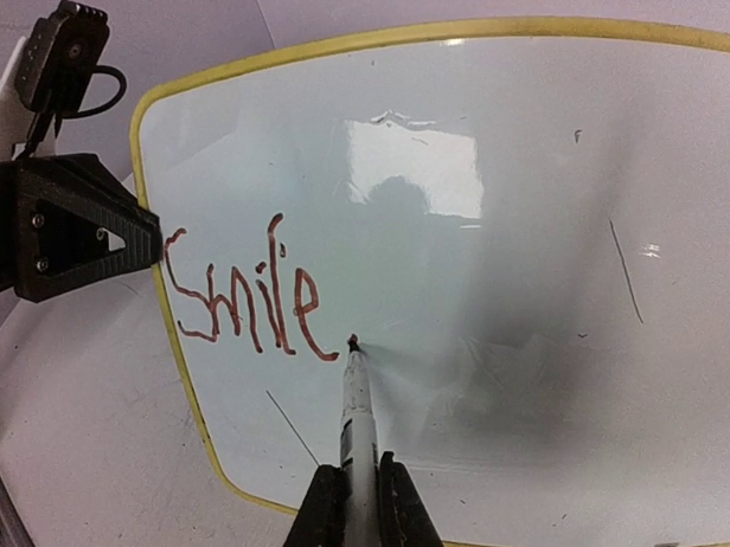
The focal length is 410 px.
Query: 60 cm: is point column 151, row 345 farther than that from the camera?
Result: No.
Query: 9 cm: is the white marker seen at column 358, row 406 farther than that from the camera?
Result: Yes.
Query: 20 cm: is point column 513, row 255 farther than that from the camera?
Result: No.
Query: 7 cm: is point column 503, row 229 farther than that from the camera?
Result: Yes.
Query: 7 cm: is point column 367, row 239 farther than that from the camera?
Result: Yes.
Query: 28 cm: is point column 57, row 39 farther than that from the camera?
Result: No.
